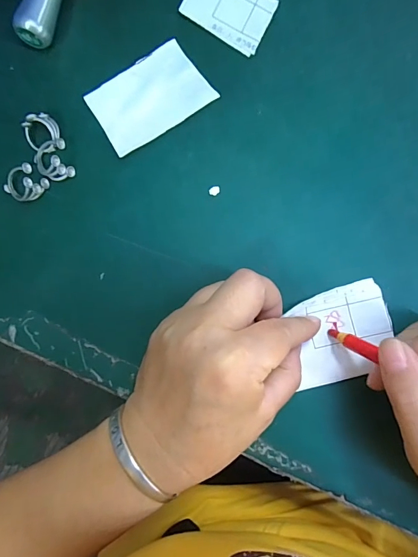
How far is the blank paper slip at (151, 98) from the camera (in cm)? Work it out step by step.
Opposite edges: (103, 130), (197, 69)
Actual span ~ 7.2 cm
Apparent span = sqrt((197 - 103)**2 + (130 - 69)**2) = 112 px
Focal length ~ 380 px
Distance from the camera = focal length * actual span / apparent span = 380 * 7.2 / 112 = 24.4 cm
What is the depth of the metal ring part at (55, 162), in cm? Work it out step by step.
Opposite edges: (45, 141), (60, 181)
Actual span ~ 2.7 cm
Apparent span = sqrt((60 - 45)**2 + (181 - 141)**2) = 43 px
Distance from the camera = focal length * actual span / apparent span = 380 * 2.7 / 43 = 23.9 cm
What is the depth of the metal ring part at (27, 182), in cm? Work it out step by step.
Opposite edges: (9, 171), (40, 197)
Actual span ~ 2.5 cm
Apparent span = sqrt((40 - 9)**2 + (197 - 171)**2) = 40 px
Distance from the camera = focal length * actual span / apparent span = 380 * 2.5 / 40 = 23.8 cm
